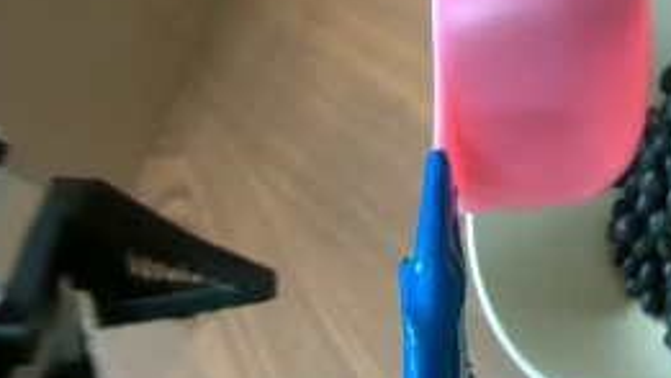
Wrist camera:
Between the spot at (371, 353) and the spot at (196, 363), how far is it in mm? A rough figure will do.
247
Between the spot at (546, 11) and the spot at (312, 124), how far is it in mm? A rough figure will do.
531
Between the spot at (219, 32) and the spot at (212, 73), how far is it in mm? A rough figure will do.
49
